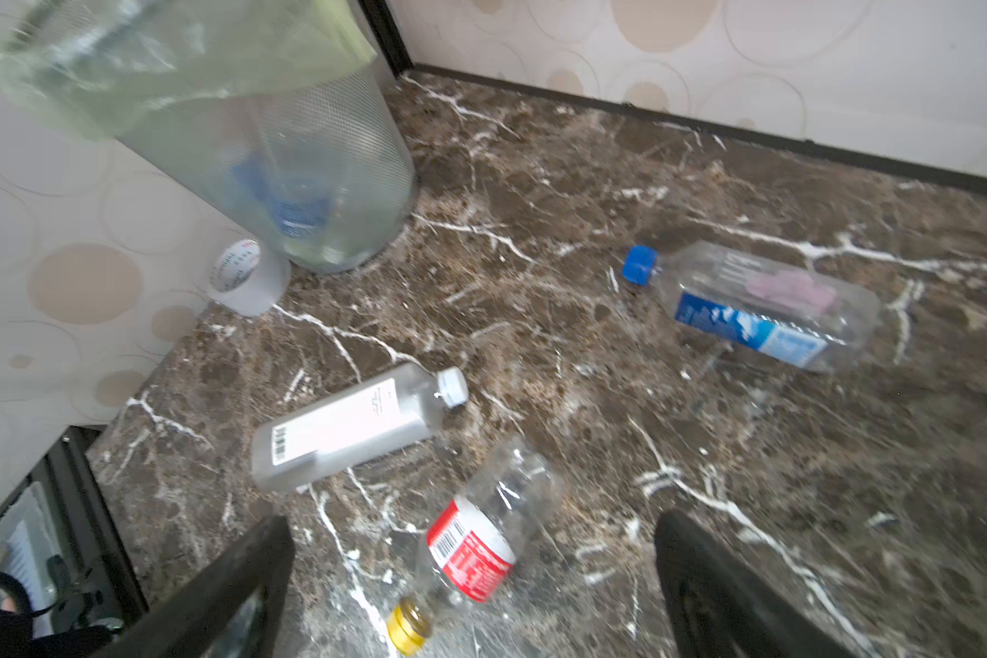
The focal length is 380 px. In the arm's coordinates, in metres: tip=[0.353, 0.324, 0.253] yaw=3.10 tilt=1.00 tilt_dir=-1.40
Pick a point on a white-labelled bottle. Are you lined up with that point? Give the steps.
White-labelled bottle: at (389, 411)
Spot straight below the gripper: (564, 535)
Gap right in the picture ~ -0.129 m
Gap up in the picture ~ 0.087 m
Picture right, in the arm's axes = (cos(yaw), sin(yaw)) = (cos(3.10), sin(3.10)) = (-0.999, 0.042)
Picture up, in the arm's axes = (-sin(yaw), cos(yaw)) = (-0.042, -0.999)
Move = gap right * picture right + gap up * picture up = -0.129 * (-0.999, 0.042) + 0.087 * (-0.042, -0.999) = (0.125, -0.092) m
New position = tip + move = (0.353, 0.324) + (0.125, -0.092) = (0.478, 0.232) m
Length of the move = sqrt(0.125**2 + (-0.092)**2) = 0.155 m
Lined up (within 0.02 m)? 0.155 >= 0.02, so no
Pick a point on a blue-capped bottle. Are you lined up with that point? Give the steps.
Blue-capped bottle: at (777, 309)
Spot straight below the gripper: (564, 535)
Gap right in the picture ~ 0.168 m
Gap up in the picture ~ 0.128 m
Picture right, in the arm's axes = (cos(yaw), sin(yaw)) = (cos(3.10), sin(3.10)) = (-0.999, 0.042)
Picture up, in the arm's axes = (-sin(yaw), cos(yaw)) = (-0.042, -0.999)
Move = gap right * picture right + gap up * picture up = 0.168 * (-0.999, 0.042) + 0.128 * (-0.042, -0.999) = (-0.173, -0.121) m
New position = tip + move = (0.353, 0.324) + (-0.173, -0.121) = (0.180, 0.203) m
Length of the move = sqrt((-0.173)**2 + (-0.121)**2) = 0.211 m
Lined up (within 0.02 m)? 0.211 >= 0.02, so no
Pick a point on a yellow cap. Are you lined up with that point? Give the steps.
Yellow cap: at (404, 635)
Spot straight below the gripper: (564, 535)
Gap right in the picture ~ -0.113 m
Gap up in the picture ~ -0.058 m
Picture right, in the arm's axes = (cos(yaw), sin(yaw)) = (cos(3.10), sin(3.10)) = (-0.999, 0.042)
Picture up, in the arm's axes = (-sin(yaw), cos(yaw)) = (-0.042, -0.999)
Move = gap right * picture right + gap up * picture up = -0.113 * (-0.999, 0.042) + (-0.058) * (-0.042, -0.999) = (0.115, 0.053) m
New position = tip + move = (0.353, 0.324) + (0.115, 0.053) = (0.468, 0.377) m
Length of the move = sqrt(0.115**2 + 0.053**2) = 0.127 m
Lined up (within 0.02 m)? 0.127 >= 0.02, so no
